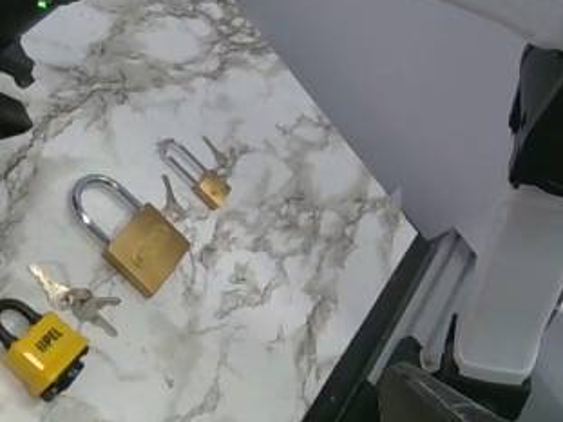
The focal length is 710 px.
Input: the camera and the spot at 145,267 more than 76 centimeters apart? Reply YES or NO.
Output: NO.
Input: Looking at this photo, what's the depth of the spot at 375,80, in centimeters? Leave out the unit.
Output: 84.3
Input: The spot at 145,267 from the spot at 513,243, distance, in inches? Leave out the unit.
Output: 10.3
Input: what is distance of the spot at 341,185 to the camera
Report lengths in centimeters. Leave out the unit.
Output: 79.5
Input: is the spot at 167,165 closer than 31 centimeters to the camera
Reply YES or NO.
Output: NO.
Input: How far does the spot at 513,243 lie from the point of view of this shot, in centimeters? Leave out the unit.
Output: 45.5
